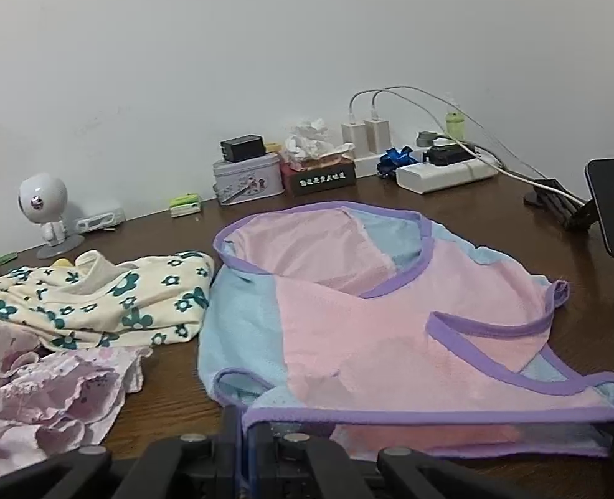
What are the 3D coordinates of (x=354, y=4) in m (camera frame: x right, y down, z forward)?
(0.092, -0.419, 0.719)

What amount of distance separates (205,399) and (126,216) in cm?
55.7

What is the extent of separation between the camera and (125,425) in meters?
0.28

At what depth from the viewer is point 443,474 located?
0.257ft

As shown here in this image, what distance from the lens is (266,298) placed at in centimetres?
37.5

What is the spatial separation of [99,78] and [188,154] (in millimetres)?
203

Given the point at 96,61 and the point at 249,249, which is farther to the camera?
the point at 96,61

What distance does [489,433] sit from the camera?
20.5 centimetres

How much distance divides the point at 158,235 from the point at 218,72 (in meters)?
0.29

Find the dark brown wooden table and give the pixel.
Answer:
(152, 430)

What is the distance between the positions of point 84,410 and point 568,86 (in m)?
1.01

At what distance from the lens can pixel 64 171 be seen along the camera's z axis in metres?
0.72

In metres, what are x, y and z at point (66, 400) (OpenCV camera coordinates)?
(-0.152, 0.094, 0.257)

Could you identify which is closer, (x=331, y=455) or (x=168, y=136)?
(x=331, y=455)

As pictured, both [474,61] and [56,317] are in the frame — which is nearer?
[56,317]

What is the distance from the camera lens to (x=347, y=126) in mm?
753

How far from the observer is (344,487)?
0.243 feet

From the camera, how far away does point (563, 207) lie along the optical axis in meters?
0.48
